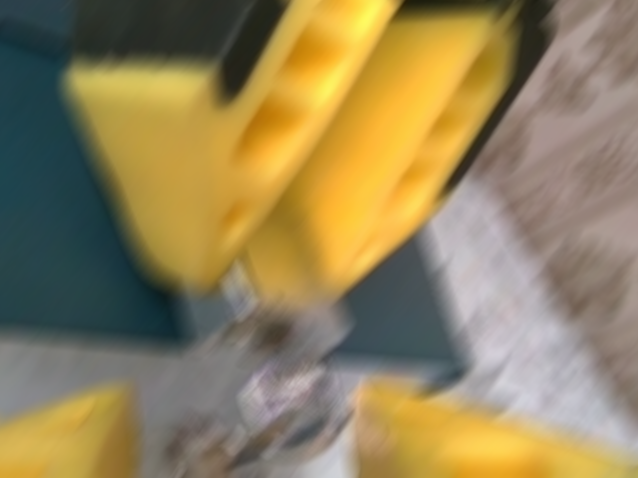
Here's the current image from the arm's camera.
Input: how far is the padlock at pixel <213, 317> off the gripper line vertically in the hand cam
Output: 1.0 cm up
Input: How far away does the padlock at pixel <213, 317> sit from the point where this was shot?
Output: ~9.8 cm
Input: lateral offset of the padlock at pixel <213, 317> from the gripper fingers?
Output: 0.5 cm left
